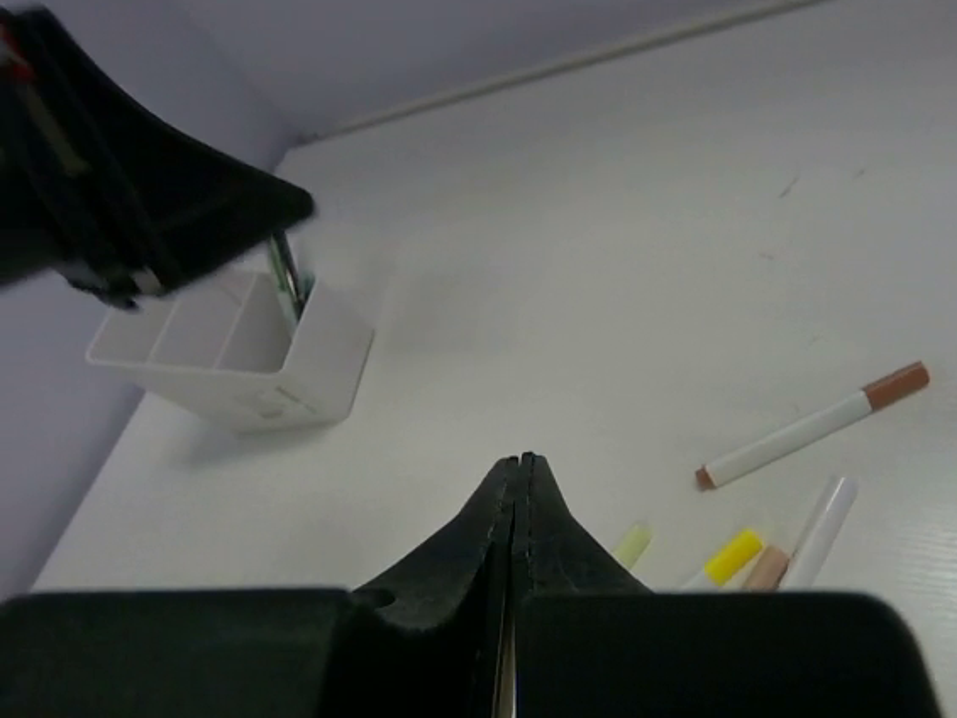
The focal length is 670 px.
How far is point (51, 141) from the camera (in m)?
0.211
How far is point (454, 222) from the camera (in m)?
0.586
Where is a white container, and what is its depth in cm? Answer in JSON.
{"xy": [215, 349], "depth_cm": 53.0}
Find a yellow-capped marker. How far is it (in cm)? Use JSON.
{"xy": [747, 544], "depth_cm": 31.9}
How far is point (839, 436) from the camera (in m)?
0.330
